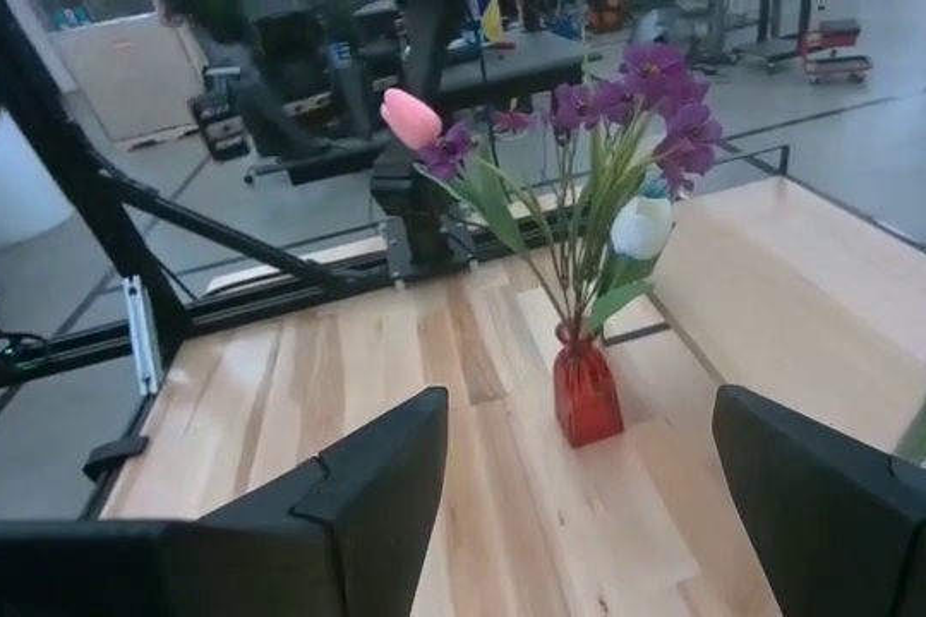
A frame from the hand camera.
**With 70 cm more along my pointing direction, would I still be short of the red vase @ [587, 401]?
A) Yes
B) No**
B)

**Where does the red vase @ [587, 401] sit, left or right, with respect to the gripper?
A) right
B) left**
A)

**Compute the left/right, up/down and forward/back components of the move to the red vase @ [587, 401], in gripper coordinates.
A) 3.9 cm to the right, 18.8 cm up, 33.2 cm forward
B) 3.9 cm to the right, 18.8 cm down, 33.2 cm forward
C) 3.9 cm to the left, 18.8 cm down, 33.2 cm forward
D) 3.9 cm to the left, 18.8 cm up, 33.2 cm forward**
B)

